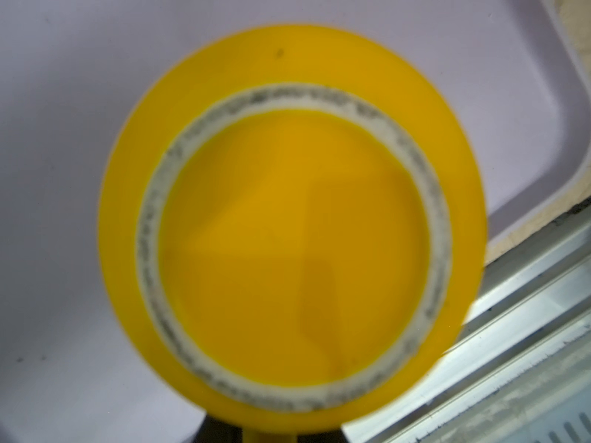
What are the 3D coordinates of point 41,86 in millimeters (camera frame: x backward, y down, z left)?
(-120, -67, 133)

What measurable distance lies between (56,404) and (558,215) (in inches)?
12.79

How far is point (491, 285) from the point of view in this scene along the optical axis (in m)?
0.16

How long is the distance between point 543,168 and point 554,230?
4.2 centimetres

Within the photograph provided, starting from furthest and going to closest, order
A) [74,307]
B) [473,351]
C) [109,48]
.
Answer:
[473,351] → [74,307] → [109,48]

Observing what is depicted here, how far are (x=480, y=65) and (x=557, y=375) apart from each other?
186 mm

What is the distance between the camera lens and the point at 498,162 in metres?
0.14

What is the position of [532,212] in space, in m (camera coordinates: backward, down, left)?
(-0.137, -0.005, -0.124)

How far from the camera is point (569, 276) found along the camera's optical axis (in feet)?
0.54

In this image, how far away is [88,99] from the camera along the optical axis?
123 millimetres

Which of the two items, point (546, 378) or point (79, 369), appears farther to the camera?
point (546, 378)

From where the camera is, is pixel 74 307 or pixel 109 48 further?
pixel 74 307

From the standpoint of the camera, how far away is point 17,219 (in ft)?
0.43

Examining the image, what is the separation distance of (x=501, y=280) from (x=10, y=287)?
0.969 feet

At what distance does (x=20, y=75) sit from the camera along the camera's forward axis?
11.9 cm

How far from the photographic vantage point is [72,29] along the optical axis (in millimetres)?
117

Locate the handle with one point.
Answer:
(270, 429)

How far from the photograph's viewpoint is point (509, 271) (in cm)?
16.2
